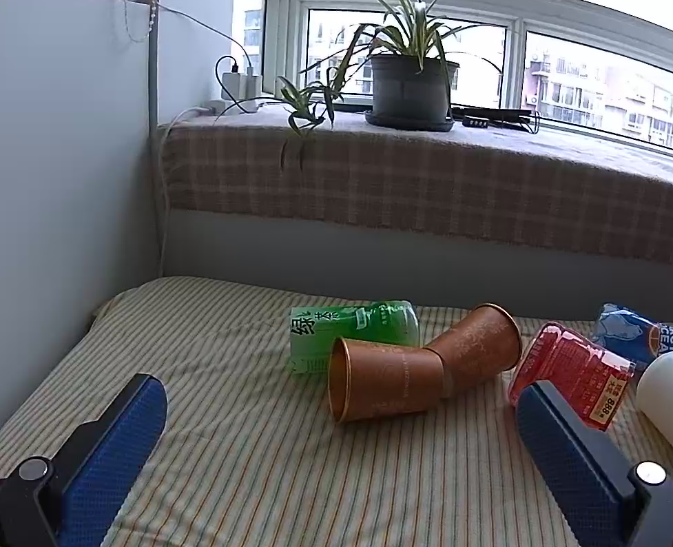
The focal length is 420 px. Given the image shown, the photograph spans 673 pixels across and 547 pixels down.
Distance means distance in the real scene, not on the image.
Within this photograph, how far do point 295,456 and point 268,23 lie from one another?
1.207m

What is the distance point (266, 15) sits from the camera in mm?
1085

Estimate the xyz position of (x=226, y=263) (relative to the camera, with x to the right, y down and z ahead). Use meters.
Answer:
(-0.171, -0.015, 0.648)

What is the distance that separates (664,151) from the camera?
110.5 centimetres

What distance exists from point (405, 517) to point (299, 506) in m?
0.073

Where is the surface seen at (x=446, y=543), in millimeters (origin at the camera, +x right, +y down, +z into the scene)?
(72, 178, 233)

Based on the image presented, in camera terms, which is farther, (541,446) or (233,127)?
(233,127)

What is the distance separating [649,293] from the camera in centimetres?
55.5

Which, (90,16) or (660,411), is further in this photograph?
(90,16)

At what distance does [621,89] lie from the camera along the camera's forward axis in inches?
42.73

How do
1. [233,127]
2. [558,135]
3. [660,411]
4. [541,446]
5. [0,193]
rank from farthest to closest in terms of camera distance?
[558,135] > [233,127] > [0,193] > [660,411] > [541,446]

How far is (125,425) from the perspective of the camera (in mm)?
84

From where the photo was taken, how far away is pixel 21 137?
341mm

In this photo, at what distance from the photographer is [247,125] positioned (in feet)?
1.871

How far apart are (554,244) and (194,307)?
49.6 cm

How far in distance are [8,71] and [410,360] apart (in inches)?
18.80

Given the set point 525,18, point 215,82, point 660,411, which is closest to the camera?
point 660,411

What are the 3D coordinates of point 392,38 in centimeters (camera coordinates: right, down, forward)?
(8.3, -35.0, 56.2)

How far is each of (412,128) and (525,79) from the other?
0.813 m

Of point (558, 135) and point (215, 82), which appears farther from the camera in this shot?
point (558, 135)

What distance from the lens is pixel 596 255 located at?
0.551 m

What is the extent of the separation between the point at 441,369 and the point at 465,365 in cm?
2.5

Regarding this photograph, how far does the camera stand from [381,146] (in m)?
0.547
